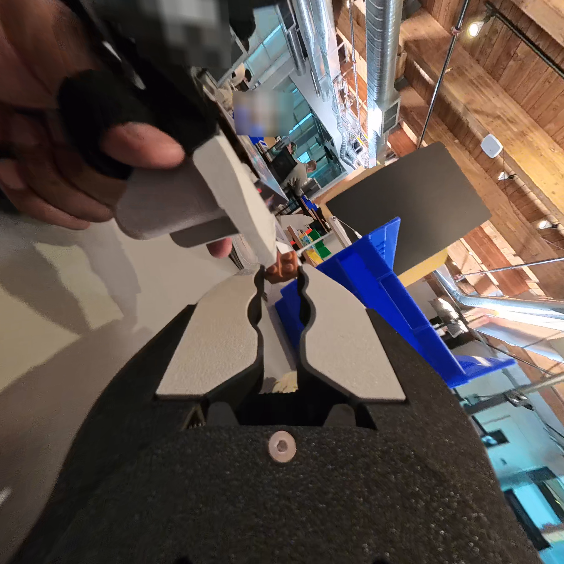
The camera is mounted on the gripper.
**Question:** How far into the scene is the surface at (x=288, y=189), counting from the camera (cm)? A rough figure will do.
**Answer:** Around 425 centimetres.

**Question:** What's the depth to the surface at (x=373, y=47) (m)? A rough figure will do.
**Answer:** Close to 3.03 metres.

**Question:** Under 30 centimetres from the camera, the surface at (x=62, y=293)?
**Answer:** Yes

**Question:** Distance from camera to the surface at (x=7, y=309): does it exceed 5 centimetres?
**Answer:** Yes

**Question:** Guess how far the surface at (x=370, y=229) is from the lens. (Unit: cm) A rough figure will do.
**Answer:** The depth is 67 centimetres.

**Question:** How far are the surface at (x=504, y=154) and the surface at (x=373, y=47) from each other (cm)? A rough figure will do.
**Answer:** They're about 210 centimetres apart.

